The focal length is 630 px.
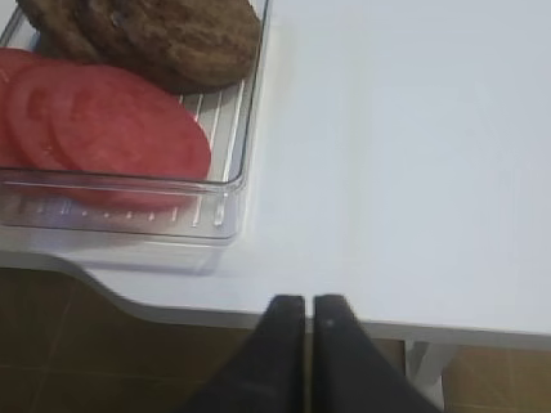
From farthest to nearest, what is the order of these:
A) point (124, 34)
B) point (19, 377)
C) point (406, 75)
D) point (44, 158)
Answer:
point (19, 377) → point (406, 75) → point (124, 34) → point (44, 158)

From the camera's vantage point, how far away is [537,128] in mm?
365

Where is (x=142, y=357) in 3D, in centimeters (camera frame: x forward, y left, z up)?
(109.9, 22.9, -26.0)

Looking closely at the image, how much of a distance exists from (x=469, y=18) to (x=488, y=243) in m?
0.18

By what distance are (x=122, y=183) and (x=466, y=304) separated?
172 mm

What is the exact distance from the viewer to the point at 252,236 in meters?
0.32

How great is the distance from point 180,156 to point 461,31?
0.22m

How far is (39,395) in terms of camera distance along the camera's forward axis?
1.06m

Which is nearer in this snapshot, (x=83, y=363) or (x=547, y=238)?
(x=547, y=238)

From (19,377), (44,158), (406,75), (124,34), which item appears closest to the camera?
(44,158)

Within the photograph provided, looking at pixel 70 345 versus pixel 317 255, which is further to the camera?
pixel 70 345

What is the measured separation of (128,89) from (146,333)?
0.86 metres

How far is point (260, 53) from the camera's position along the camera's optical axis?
1.210 ft

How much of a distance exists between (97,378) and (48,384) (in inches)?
3.10

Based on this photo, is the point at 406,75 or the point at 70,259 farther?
the point at 406,75

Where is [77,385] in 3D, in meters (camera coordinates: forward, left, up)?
(1.073, 0.328, -0.299)

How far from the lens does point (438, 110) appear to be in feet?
1.22

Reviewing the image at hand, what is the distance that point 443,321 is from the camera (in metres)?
0.29

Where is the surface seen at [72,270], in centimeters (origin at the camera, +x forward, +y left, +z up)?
(31.2, 9.8, -3.1)

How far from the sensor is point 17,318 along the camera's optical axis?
1.15m

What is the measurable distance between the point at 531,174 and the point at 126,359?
0.90 meters

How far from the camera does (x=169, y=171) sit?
31.4 centimetres

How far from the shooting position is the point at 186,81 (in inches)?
13.83
